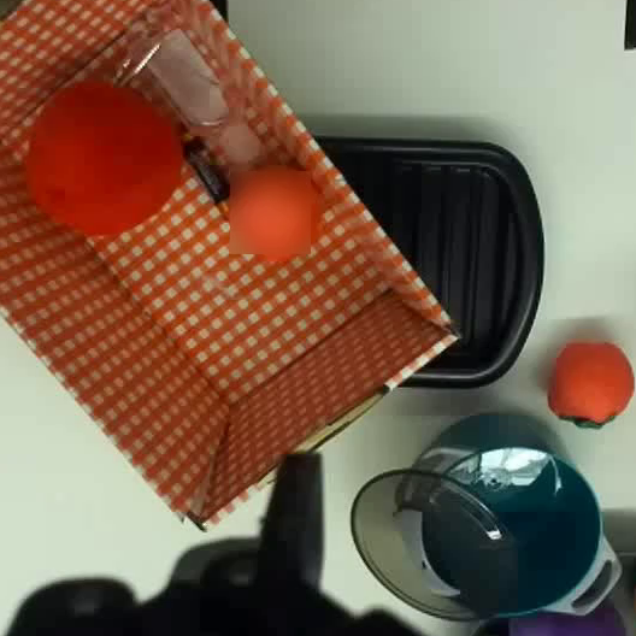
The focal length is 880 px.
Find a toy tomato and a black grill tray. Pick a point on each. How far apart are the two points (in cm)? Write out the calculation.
Toy tomato: at (592, 383), depth: about 54.8 cm
Black grill tray: at (473, 259), depth: about 55.9 cm
Gap in the image plane: about 10.7 cm
Depth gap = 55.9 - 54.8 = 1.1 cm
Total distance = sqrt(gap in the image plane^2 + depth gap^2) = sqrt(10.7^2 + 1.1^2) = 10.8 cm
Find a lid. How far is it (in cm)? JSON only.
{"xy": [394, 542], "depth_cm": 56.2}
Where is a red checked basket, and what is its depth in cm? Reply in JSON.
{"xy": [178, 331], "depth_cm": 54.5}
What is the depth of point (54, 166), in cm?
44.8
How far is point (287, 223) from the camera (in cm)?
48.1
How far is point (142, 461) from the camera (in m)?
0.47
